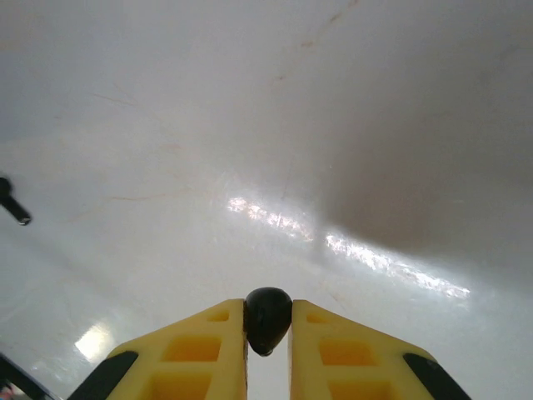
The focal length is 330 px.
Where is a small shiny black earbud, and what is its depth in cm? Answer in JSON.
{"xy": [266, 322], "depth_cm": 8.0}
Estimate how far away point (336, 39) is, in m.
0.089
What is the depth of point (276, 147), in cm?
10.9
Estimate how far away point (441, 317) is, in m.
0.105
